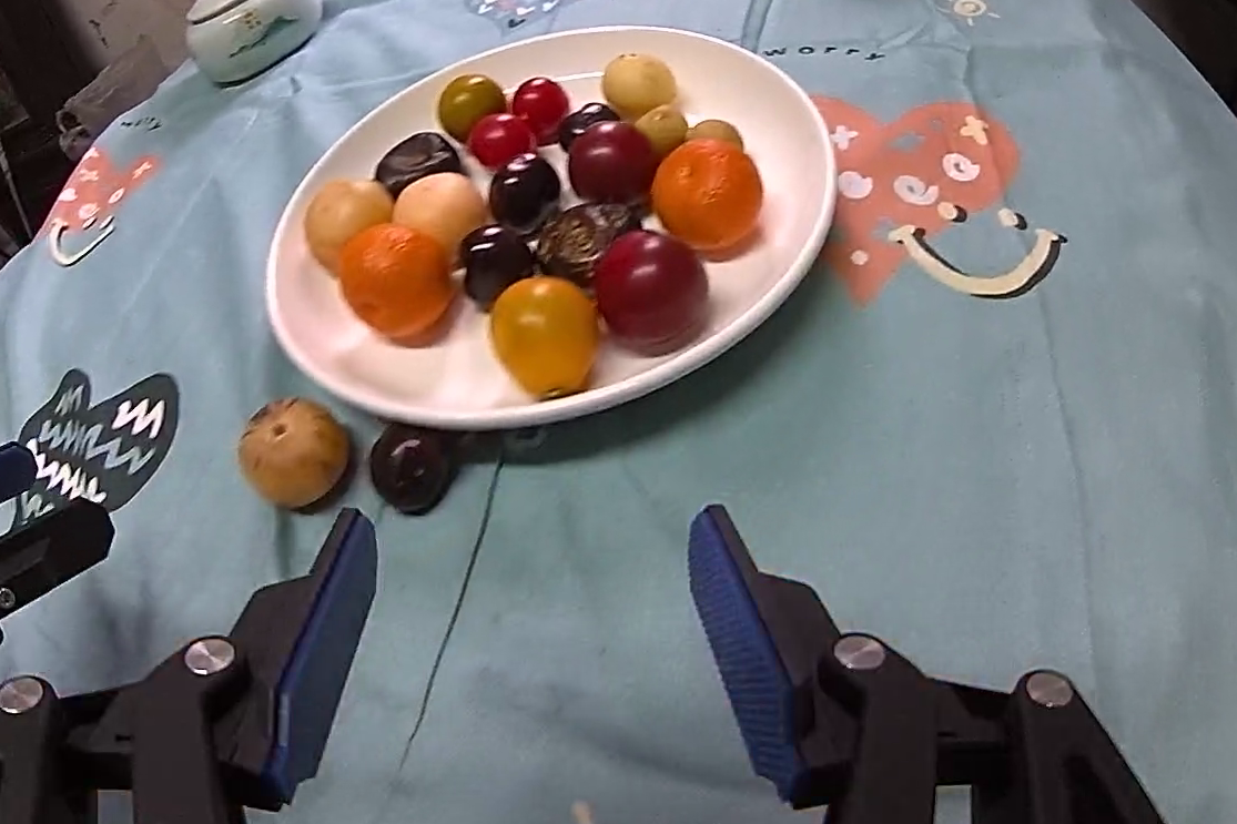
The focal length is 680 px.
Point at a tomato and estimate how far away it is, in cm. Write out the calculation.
Pixel: (541, 323)
Endpoints: (492, 343), (598, 331)
Span in pixels = √((598 - 492)² + (343 - 331)²) = 107 px
True span ≈ 3.6 cm
Distance from the camera = focal length × true span / span in pixels = 680 × 3.6 / 107 = 22.9 cm
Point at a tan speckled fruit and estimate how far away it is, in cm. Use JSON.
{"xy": [295, 448], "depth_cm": 23.6}
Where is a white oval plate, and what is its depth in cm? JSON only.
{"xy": [448, 383], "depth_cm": 26.3}
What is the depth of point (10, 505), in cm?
30.4
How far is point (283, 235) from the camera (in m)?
0.31
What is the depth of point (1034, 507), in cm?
17.1
